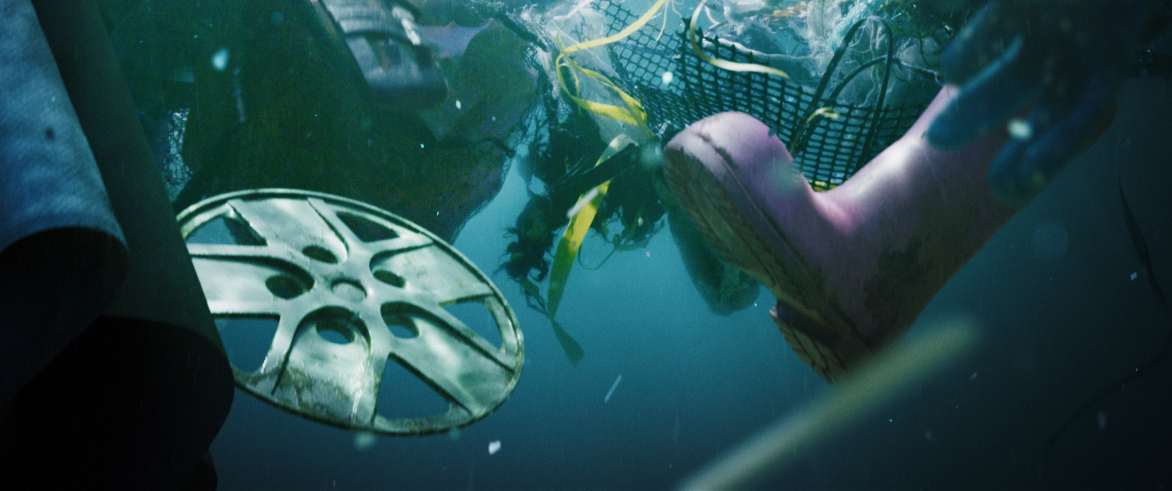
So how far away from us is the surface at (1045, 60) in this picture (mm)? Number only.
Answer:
487
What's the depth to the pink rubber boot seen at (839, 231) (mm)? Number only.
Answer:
616
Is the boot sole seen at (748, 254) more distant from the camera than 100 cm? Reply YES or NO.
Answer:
NO.
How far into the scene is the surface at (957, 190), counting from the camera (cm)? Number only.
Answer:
66
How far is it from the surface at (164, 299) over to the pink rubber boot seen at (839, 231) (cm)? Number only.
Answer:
56
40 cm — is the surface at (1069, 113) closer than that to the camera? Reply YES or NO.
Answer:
NO.
